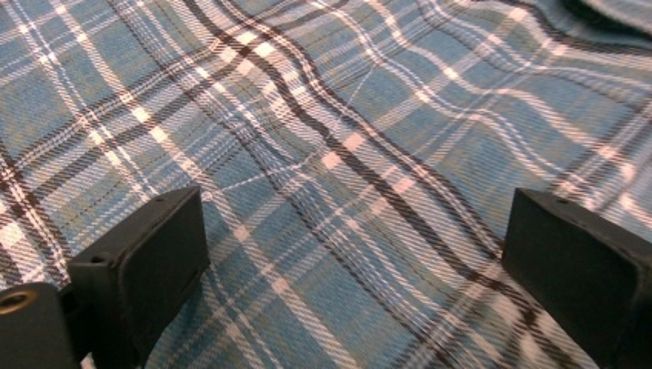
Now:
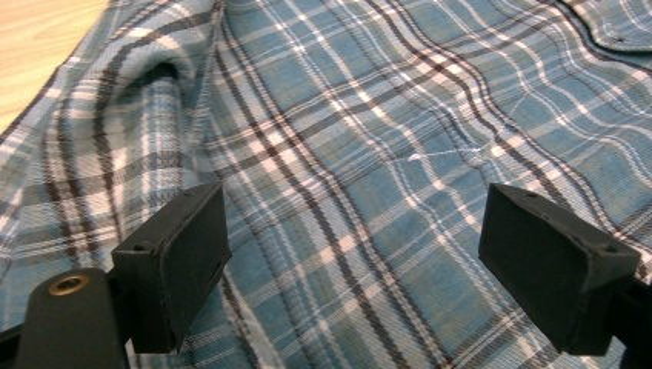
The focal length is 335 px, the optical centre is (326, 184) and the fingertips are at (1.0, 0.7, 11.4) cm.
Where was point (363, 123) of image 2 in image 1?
[133, 158]
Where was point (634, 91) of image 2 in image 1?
[514, 37]
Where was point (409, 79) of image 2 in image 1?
[207, 75]
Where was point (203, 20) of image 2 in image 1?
out of view
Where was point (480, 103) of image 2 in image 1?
[304, 93]
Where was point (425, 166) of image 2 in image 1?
[220, 208]
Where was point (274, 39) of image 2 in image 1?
[13, 49]
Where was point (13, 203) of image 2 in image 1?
out of view
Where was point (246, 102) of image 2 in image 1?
out of view
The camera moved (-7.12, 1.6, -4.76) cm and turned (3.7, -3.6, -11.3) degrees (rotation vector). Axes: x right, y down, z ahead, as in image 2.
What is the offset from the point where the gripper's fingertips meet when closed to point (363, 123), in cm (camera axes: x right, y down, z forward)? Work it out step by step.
Match in image 1: (133, 158)
Lens distortion: small
Without the rotation = (133, 158) rotated by (-3.7, 3.6, 11.3) degrees = (167, 146)
Shift in x = 167 - 363 = -196 px
Pixels from centre = 167 - 326 = -159 px
Depth = (focal length · move right - pixels from centre · move ahead) / shift = (335 · (-7.12) - (-159) · (-4.76)) / (-196) = (-2385.2 - 756.84) / (-196) = -3142.04 / (-196) = 16.0 cm
Right of the camera = (x - centre x) · depth / focal length = (363 - 326) · 16.0 / 335 = 1.8 cm
Down from the camera = (y - centre y) · depth / focal length = (123 - 184) · 16.0 / 335 = -2.9 cm
From the fingertips = (right, down, depth) - fingertips = (1.8, -2.9, 16.0) - (1.0, 0.7, 11.4) = (0.8, -3.6, 4.6) cm
Between the fingers? no
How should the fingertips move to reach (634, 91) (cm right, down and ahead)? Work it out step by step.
Match in image 1: (514, 37)
Lens distortion: small
Without the rotation = (514, 37) rotated by (-3.7, 3.6, 11.3) degrees = (562, 99)
Shift in x = 562 - 634 = -72 px
Pixels from centre = 562 - 326 = 236 px
Depth = (focal length · move right - pixels from centre · move ahead) / shift = (335 · (-7.12) - 236 · (-4.76)) / (-72) = (-2385.2 - (-1123.36)) / (-72) = -1261.84 / (-72) = 17.5 cm
Right of the camera ≈ 16.2 cm
Down from the camera ≈ -5.0 cm
From the fingertips = (right, down, depth) - fingertips = (16.2, -5.0, 17.5) - (1.0, 0.7, 11.4) = (15.2, -5.7, 6.1) cm
Between the fingers? no
